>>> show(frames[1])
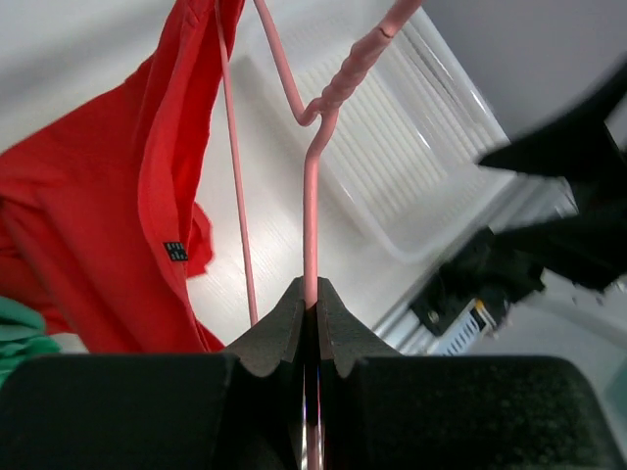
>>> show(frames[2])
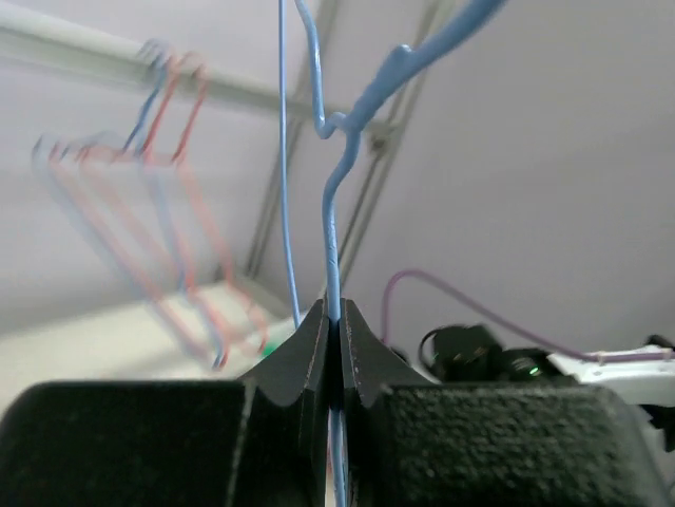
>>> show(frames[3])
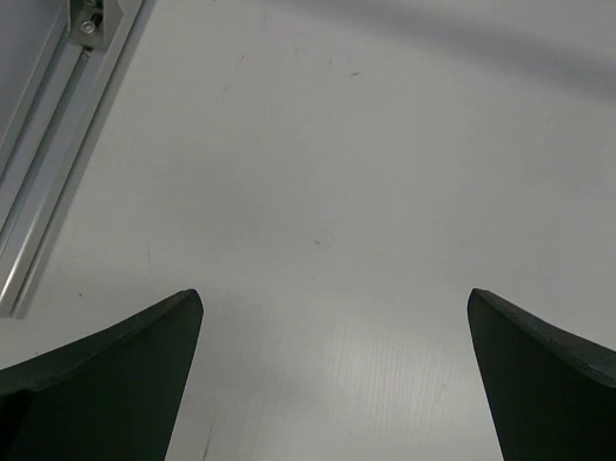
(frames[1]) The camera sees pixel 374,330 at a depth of 0.54 meters.
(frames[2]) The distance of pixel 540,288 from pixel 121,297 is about 0.85 meters.
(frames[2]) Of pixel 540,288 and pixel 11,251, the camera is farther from pixel 540,288.
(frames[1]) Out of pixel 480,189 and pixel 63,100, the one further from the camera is pixel 480,189.
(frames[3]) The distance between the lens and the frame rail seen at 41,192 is 0.39 meters.
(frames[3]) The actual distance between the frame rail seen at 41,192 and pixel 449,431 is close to 0.40 meters.
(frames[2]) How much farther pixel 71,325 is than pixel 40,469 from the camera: 0.72 meters.
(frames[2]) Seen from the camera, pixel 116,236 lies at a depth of 0.79 meters.
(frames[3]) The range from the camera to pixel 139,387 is 0.11 meters.
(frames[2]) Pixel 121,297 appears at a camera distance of 0.87 meters.
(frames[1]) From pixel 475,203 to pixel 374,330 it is 0.23 meters.
